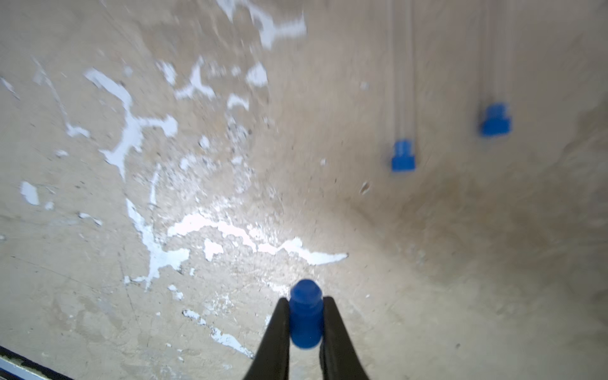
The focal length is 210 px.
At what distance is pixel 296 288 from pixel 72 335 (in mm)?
221

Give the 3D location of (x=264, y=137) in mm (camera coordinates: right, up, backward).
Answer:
(-29, 36, -159)

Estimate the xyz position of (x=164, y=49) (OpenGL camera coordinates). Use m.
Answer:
(-0.098, 0.092, -0.151)

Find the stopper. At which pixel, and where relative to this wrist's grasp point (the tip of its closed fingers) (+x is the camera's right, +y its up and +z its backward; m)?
[305,320], offset (0.000, 0.004, 0.013)

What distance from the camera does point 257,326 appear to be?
178mm

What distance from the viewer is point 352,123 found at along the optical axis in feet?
0.52

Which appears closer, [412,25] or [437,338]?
[412,25]

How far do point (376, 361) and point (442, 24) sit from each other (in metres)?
0.25

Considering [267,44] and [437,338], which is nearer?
[267,44]

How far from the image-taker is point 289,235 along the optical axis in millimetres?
169

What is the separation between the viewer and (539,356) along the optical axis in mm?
187

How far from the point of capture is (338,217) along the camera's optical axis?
0.551ft

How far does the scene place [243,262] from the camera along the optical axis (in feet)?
0.56

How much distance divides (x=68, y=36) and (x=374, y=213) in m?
0.25

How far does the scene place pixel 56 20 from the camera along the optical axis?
0.482 ft

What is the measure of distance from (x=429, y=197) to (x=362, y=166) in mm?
58

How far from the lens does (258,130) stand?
6.24 inches
